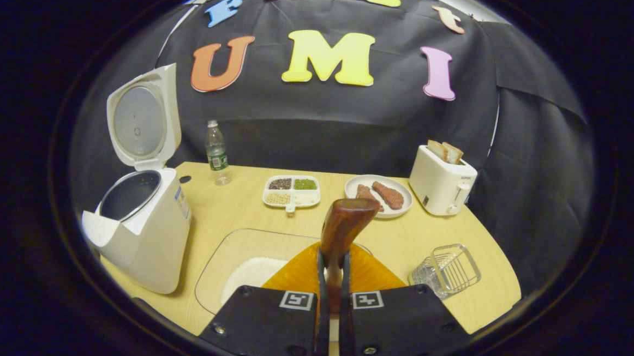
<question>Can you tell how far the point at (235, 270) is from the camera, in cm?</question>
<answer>Approximately 22.5 centimetres</answer>
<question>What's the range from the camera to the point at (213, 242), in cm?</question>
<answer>Approximately 30.2 centimetres</answer>
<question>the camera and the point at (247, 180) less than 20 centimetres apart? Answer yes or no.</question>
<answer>No</answer>
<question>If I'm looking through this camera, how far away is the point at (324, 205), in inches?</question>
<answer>Approximately 17.8 inches</answer>
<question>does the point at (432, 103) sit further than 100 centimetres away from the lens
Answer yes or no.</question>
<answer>No</answer>
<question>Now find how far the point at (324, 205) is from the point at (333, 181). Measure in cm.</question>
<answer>Approximately 13.8 centimetres</answer>
